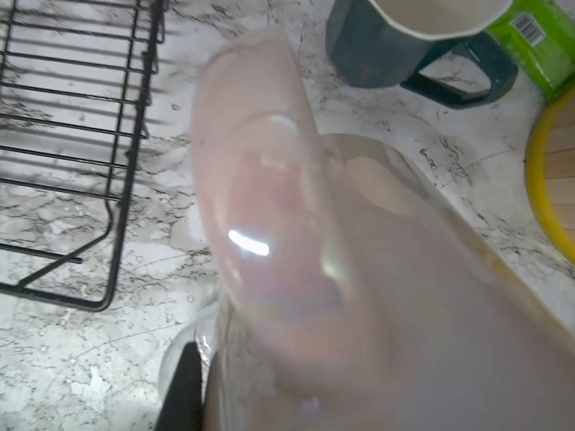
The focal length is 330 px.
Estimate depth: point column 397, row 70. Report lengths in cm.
roughly 22.7 centimeters
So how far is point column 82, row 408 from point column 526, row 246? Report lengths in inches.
roughly 15.0 inches
